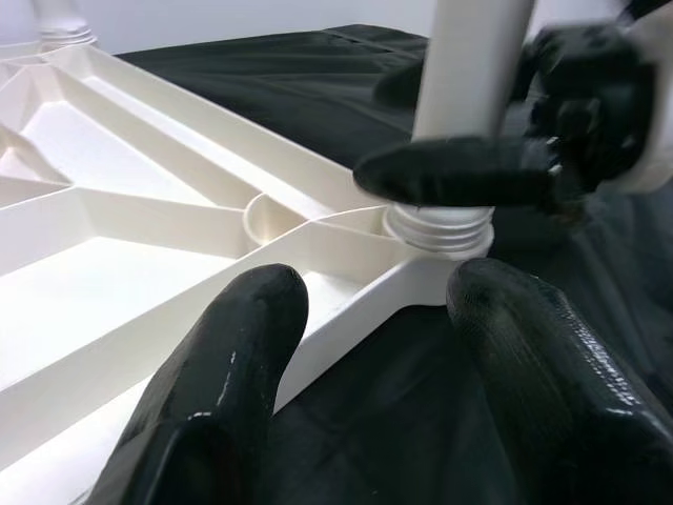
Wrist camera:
Looking through the camera, the surface at (x=629, y=300) is about 223mm away.
Of the surface at (x=53, y=386) and the surface at (x=351, y=235), the one in front from the camera's view is the surface at (x=53, y=386).
The surface at (x=296, y=280) sits 98mm from the camera.
The distance from the camera to the surface at (x=16, y=231) is 218mm.
The surface at (x=239, y=391) appears at a camera distance of 60mm.
